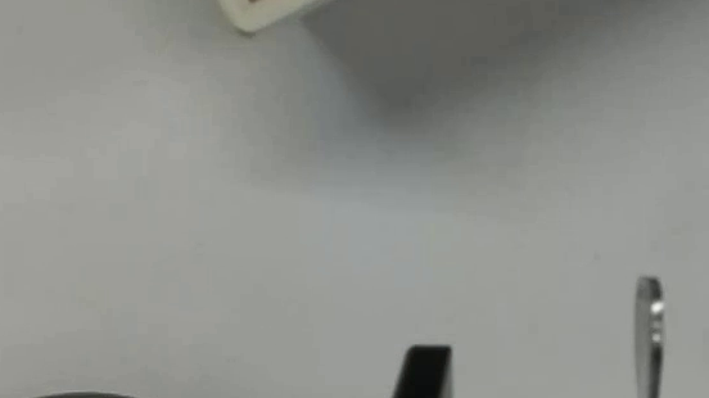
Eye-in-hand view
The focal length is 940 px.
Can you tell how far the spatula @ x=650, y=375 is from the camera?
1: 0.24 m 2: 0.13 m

1

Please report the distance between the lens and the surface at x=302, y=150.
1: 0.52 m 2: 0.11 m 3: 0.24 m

3

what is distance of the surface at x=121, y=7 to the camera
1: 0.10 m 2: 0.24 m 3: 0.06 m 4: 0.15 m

2

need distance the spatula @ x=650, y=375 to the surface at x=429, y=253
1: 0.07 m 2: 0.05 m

1

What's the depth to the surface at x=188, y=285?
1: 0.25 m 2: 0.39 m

1

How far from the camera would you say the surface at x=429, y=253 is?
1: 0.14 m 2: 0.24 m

2

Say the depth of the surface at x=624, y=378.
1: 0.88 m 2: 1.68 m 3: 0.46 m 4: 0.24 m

4

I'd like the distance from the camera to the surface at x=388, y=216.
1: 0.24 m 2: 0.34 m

1

